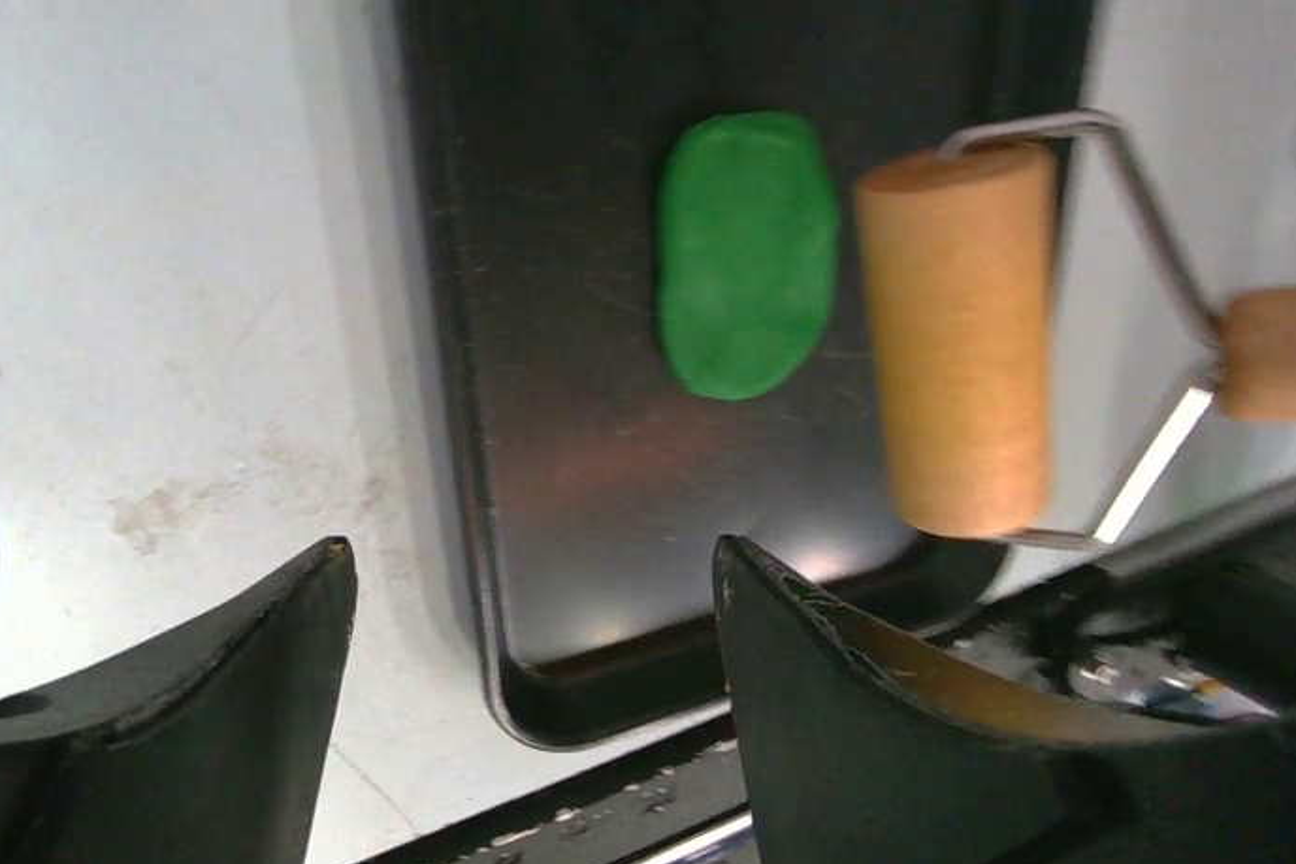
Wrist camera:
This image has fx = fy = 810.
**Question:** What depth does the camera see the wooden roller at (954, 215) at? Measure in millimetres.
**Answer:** 179 mm, roughly.

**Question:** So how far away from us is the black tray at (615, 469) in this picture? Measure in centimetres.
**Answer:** I'd estimate 29.7 cm.

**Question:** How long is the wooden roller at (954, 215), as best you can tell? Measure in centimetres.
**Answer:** It's about 9.5 cm long.

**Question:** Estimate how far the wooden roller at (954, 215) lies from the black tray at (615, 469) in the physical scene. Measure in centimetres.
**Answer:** 14.7 cm or so.

